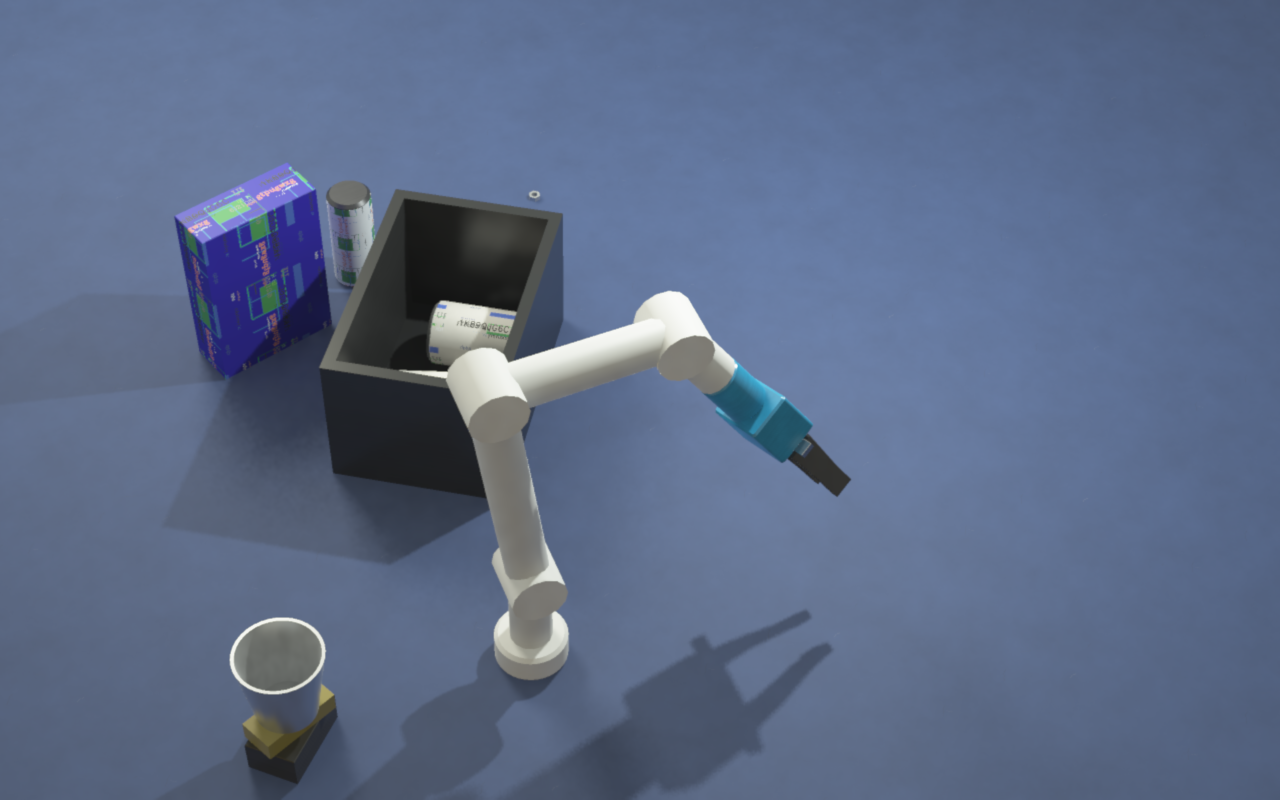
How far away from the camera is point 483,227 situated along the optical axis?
2.409 m

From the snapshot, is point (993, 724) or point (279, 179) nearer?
point (993, 724)

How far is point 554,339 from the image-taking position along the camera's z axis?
246.7 centimetres

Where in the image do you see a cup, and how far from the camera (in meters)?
[280, 669], 2.042 meters

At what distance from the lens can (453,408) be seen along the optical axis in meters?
2.212

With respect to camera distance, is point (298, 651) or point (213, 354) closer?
point (298, 651)

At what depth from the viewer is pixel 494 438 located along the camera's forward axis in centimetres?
185.9

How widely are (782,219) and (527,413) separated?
2.878 feet

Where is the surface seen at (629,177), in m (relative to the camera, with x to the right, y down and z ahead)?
(-0.014, -0.291, 2.697)

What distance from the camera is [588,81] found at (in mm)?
2835

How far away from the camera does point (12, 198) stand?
2.641 meters

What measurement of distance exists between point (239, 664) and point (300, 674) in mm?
77

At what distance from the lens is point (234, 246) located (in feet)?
7.569

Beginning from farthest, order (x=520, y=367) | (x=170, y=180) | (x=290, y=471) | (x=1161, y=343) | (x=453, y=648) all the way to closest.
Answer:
(x=170, y=180)
(x=1161, y=343)
(x=290, y=471)
(x=453, y=648)
(x=520, y=367)

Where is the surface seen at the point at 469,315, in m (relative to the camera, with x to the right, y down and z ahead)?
(-0.198, -0.098, 2.401)

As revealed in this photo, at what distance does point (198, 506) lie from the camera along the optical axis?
90.23 inches

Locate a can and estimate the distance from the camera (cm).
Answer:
(350, 228), 246.6 cm

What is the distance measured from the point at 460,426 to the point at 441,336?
0.198m

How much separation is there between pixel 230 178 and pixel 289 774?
36.86 inches
